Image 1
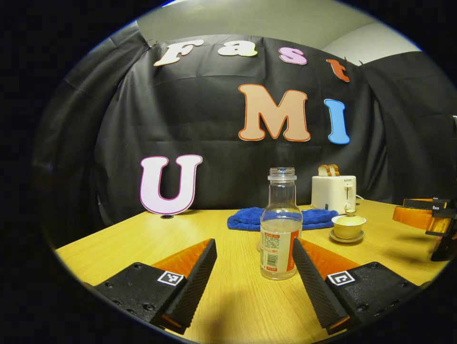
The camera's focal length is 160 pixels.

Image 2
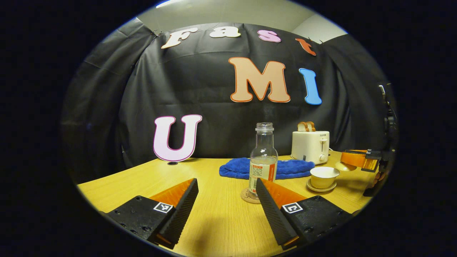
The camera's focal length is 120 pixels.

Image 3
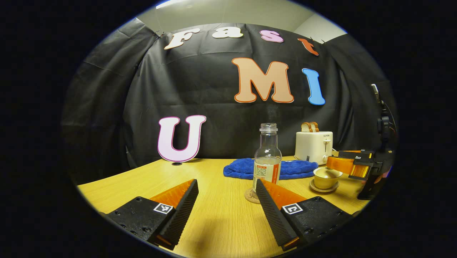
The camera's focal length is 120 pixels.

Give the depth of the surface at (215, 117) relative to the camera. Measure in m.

0.618 m.

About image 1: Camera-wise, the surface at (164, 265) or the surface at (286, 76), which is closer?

The surface at (164, 265).

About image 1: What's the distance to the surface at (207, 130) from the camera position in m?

0.669 m.

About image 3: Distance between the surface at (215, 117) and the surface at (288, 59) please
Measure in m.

0.680 m.

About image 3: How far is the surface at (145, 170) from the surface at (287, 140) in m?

0.750 m.

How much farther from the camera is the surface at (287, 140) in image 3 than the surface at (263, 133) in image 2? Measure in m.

0.371 m.

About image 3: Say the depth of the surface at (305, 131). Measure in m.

0.471 m.

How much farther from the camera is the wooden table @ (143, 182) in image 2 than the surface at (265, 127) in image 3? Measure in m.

0.049 m.

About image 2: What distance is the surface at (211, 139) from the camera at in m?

0.618 m.

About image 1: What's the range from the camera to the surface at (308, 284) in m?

0.070 m.

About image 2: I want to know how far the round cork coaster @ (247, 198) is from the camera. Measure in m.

0.223 m.

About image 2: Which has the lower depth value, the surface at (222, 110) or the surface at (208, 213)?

The surface at (208, 213).

